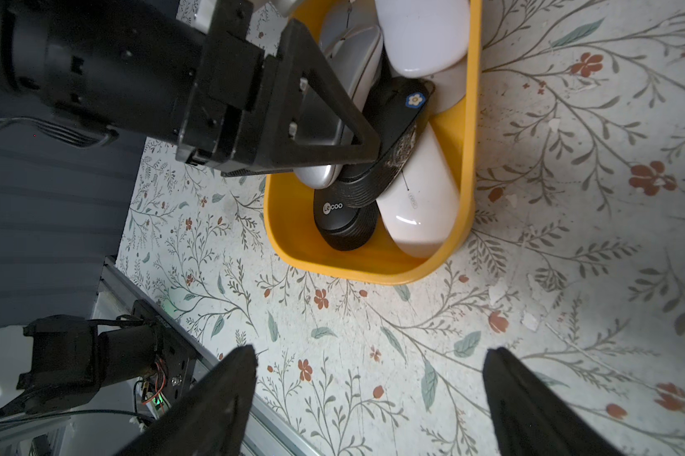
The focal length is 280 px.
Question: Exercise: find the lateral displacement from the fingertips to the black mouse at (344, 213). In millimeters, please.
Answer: left: 25 mm

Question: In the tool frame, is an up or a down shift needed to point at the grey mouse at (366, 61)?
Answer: up

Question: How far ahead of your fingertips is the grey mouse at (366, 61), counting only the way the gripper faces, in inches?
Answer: 5.5 in

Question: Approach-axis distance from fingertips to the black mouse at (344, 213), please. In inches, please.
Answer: 5.3 in

